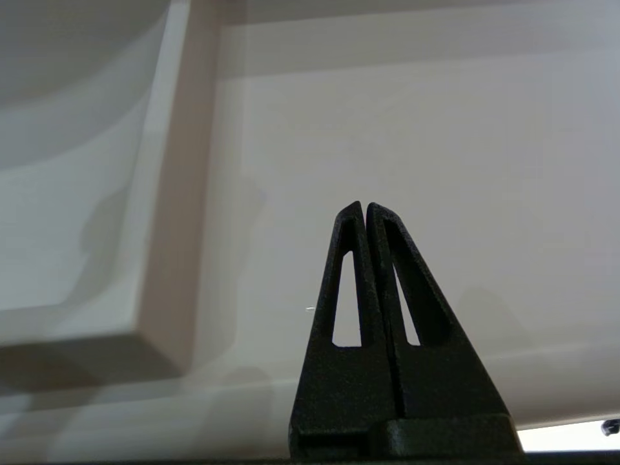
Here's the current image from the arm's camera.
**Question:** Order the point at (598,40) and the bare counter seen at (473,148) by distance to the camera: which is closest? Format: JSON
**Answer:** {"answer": "bare counter seen at (473,148)"}

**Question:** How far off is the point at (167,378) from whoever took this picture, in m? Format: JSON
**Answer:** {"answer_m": 0.210}

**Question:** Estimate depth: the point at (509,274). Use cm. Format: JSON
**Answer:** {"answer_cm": 22.5}

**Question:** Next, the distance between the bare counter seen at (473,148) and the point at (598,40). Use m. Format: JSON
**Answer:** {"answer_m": 0.165}

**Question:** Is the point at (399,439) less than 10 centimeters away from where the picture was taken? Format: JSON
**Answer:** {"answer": true}

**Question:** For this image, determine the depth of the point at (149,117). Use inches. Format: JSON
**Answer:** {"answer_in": 9.2}

